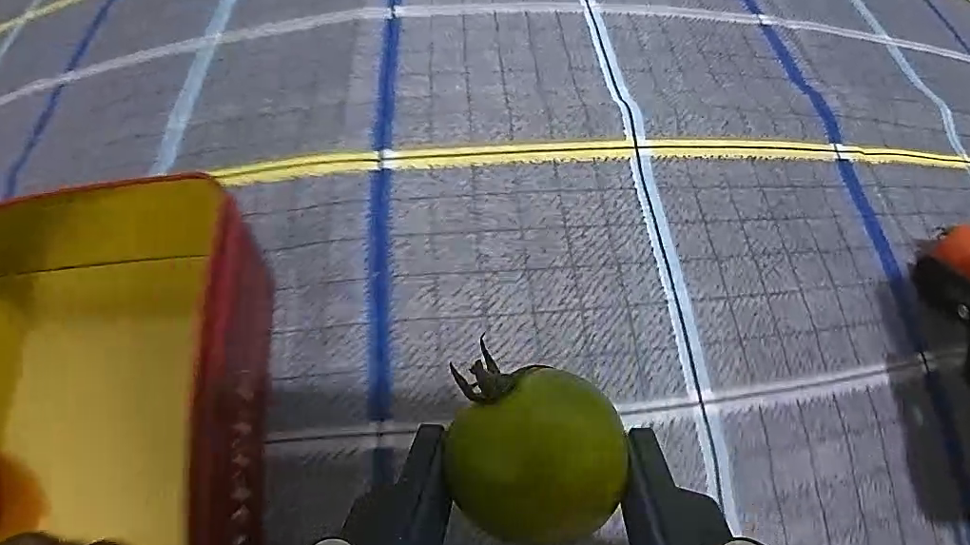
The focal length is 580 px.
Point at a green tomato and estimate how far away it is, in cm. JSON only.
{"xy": [535, 456], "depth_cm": 9.8}
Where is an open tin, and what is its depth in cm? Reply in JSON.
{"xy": [226, 312], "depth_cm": 14.4}
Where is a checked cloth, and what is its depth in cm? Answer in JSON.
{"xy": [531, 103], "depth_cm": 24.5}
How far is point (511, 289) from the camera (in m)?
0.200
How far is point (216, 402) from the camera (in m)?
0.133
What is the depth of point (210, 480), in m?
0.122
